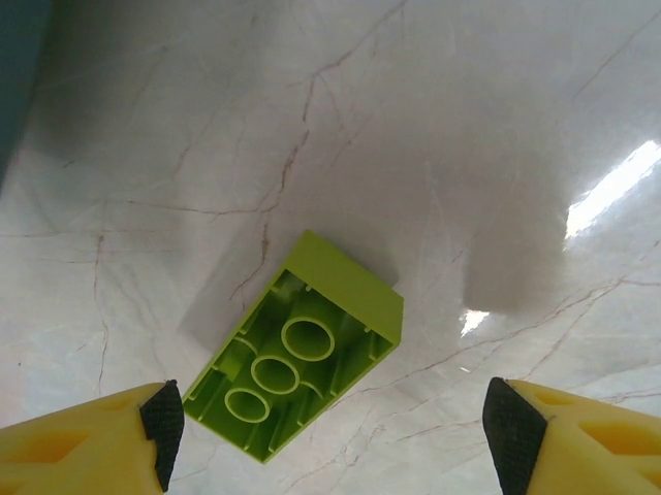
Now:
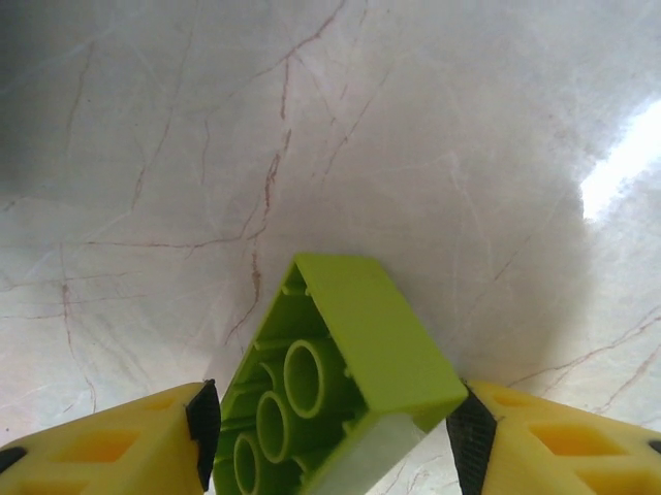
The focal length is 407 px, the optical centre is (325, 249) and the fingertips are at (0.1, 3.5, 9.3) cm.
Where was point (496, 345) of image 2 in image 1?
[446, 318]
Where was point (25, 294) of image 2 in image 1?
[64, 240]
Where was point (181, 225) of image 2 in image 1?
[210, 195]
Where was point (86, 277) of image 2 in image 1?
[121, 231]
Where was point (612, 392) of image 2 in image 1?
[534, 365]
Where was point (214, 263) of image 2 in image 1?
[232, 229]
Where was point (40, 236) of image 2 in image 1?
[89, 192]
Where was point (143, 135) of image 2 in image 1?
[192, 120]
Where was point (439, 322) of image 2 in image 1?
[405, 294]
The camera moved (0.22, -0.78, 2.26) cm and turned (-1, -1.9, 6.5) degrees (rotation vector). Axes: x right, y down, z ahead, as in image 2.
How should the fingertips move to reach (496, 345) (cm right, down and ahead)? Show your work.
Same point in image 1: (446, 318)
Lens distortion: small
Corrected for the turn = (446, 318) rotated by (1, 1.9, -6.5) degrees = (467, 296)
Parallax in y = 296 − 345 = -49 px
Pixels from centre = 296 − 249 = 47 px
Depth = (focal length × move down − pixels from centre × move ahead) ÷ parallax = (407 × (-0.78) − 47 × 2.26) ÷ (-49) = (-317.46 − 106.22) ÷ (-49) = -423.68 ÷ (-49) = 8.6 cm
Right of the camera = (x − centre x) × depth ÷ focal length = (496 − 325) × 8.6 ÷ 407 = 3.6 cm
Down from the camera = (y − centre y) × depth ÷ focal length = (345 − 249) × 8.6 ÷ 407 = 2.0 cm
From the fingertips = (right, down, depth) − fingertips = (3.6, 2.0, 8.6) − (0.1, 3.5, 9.3) = (3.5, -1.5, -0.7) cm
Between the fingers? maybe
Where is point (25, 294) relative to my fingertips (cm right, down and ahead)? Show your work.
Same point in image 1: (64, 240)
Lens distortion: small
Corrected for the turn = (64, 240) rotated by (1, 1.9, -6.5) degrees = (83, 261)
Parallax in x = 83 − 25 = 58 px
Pixels from centre = 83 − 325 = -242 px
Depth = (focal length × move right − pixels from centre × move ahead) ÷ parallax = (407 × 0.22 − (-242) × 2.26) ÷ 58 = (89.54 − (-546.92)) ÷ 58 = 636.46 ÷ 58 = 11.0 cm
Right of the camera = (x − centre x) × depth ÷ focal length = (25 − 325) × 11.0 ÷ 407 = -8.1 cm
Down from the camera = (y − centre y) × depth ÷ focal length = (294 − 249) × 11.0 ÷ 407 = 1.2 cm
From the fingertips = (right, down, depth) − fingertips = (-8.1, 1.2, 11.0) − (0.1, 3.5, 9.3) = (-8.2, -2.3, 1.7) cm
Between the fingers? no
